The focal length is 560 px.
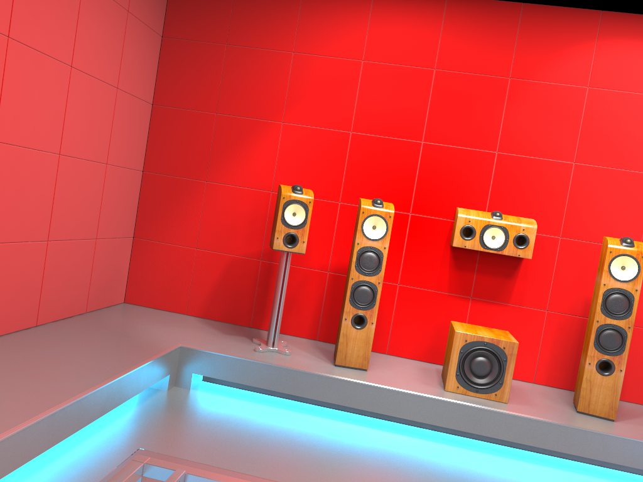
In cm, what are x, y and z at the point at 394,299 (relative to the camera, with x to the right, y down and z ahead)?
(51, 41, 389)

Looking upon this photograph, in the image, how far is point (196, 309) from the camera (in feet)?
13.5

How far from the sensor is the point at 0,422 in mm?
1978

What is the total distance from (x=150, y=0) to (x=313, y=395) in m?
2.87

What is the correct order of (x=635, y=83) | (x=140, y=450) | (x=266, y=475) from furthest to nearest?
(x=635, y=83), (x=266, y=475), (x=140, y=450)

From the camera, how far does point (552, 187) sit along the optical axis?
12.1 feet

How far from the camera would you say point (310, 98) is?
394 centimetres

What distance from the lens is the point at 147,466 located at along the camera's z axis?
95 cm

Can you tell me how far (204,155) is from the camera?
4.07m

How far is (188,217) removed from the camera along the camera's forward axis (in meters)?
4.11

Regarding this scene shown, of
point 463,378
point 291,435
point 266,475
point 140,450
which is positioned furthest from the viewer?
point 463,378

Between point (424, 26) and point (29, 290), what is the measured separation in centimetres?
299

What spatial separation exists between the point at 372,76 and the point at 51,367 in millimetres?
2685

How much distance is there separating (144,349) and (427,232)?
78.1 inches

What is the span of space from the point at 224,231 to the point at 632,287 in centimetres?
265

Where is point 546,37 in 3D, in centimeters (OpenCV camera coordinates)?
(149, -134, 368)

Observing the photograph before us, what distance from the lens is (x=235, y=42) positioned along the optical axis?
13.2ft

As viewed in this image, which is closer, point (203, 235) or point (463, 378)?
point (463, 378)

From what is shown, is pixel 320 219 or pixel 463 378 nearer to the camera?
pixel 463 378

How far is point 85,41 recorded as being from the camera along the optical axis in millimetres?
3225

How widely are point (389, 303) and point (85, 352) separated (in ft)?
6.49

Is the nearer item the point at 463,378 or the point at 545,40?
the point at 463,378

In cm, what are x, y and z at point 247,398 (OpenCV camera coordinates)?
(-44, 94, 331)
